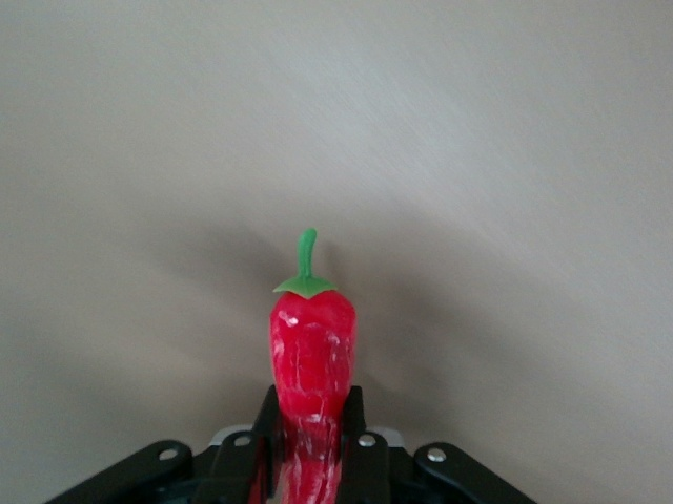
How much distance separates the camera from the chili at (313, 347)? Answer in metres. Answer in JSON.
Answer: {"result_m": 0.13}
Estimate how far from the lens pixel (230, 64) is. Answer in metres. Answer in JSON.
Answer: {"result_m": 0.17}
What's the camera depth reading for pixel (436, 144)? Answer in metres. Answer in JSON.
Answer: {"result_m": 0.17}
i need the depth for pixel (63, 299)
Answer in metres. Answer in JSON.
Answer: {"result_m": 0.19}
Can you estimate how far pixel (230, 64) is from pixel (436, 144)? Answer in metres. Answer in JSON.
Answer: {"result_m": 0.09}
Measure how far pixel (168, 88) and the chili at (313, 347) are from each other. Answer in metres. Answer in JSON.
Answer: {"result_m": 0.13}
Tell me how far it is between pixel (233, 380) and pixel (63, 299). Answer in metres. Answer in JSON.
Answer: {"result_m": 0.09}
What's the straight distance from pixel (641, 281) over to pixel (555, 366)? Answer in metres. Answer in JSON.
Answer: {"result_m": 0.05}
